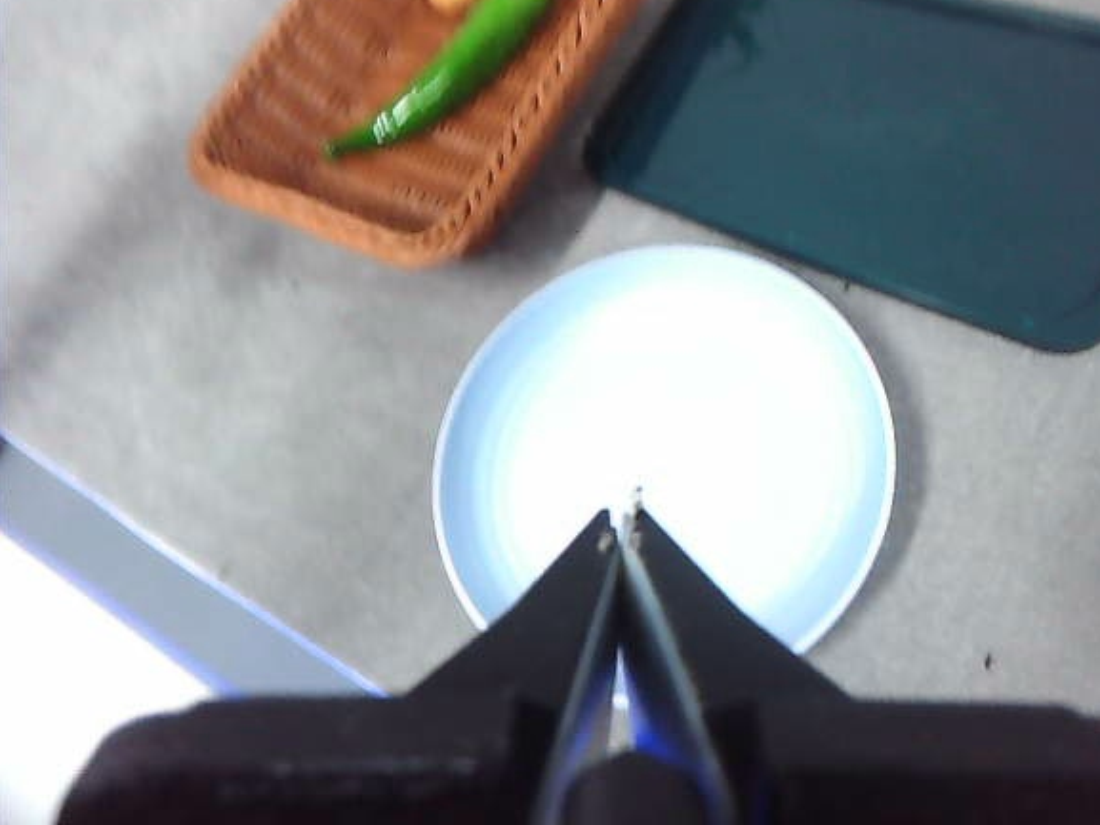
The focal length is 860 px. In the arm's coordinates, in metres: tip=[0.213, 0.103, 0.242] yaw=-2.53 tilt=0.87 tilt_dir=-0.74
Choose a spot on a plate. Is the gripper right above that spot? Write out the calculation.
Plate: at (689, 376)
Where the gripper would land: (762, 696)
Error right in the image ≈ -0.023 m
Error up in the image ≈ 0.137 m
Image right, in the arm's axes = (cos(yaw), sin(yaw)) = (cos(-2.53), sin(-2.53)) = (-0.819, -0.574)
Image up, in the arm's axes = (-sin(yaw), cos(yaw)) = (0.574, -0.819)
Move = error right · image right + error up · image up = -0.023 · (-0.819, -0.574) + 0.137 · (0.574, -0.819) = (0.097, -0.099) m
New position = tip + move = (0.213, 0.103) + (0.097, -0.099) = (0.310, 0.004) m
Distance to move = √(0.097² + (-0.099)²) = 0.139 m
Lined up (within 0.02 m)? 0.139 ≥ 0.02, so no
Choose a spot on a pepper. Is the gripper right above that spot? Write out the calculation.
Pepper: at (498, 25)
Where the gripper would land: (762, 696)
Error right in the image ≈ -0.115 m
Error up in the image ≈ 0.339 m
Image right, in the arm's axes = (cos(yaw), sin(yaw)) = (cos(-2.53), sin(-2.53)) = (-0.819, -0.574)
Image up, in the arm's axes = (-sin(yaw), cos(yaw)) = (0.574, -0.819)
Move = error right · image right + error up · image up = -0.115 · (-0.819, -0.574) + 0.339 · (0.574, -0.819) = (0.289, -0.212) m
New position = tip + move = (0.213, 0.103) + (0.289, -0.212) = (0.502, -0.109) m
Distance to move = √(0.289² + (-0.212)²) = 0.358 m
Lined up (within 0.02 m)? 0.358 ≥ 0.02, so no
